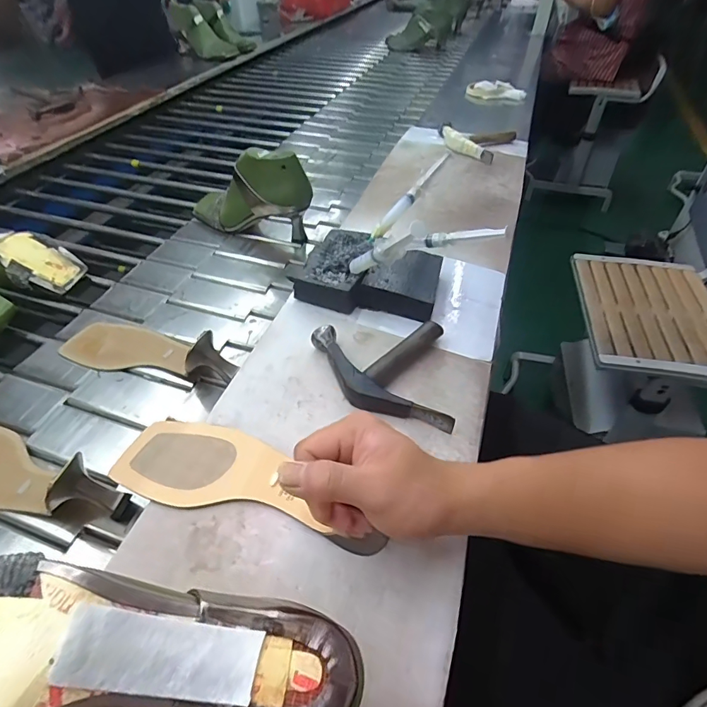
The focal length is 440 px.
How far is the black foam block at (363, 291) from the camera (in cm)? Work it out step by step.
Edges: (287, 269), (435, 296)
True span ≈ 18.7 cm
Span in pixels = √((435 - 287)² + (296 - 269)²) = 150 px
Depth = focal length · true span / span in pixels = 440 · 18.7 / 150 = 54.9 cm
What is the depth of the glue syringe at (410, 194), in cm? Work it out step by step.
Edges: (449, 154), (371, 239)
True span ≈ 15.3 cm
Span in pixels = √((449 - 371)² + (239 - 154)²) = 115 px
Depth = focal length · true span / span in pixels = 440 · 15.3 / 115 = 58.5 cm
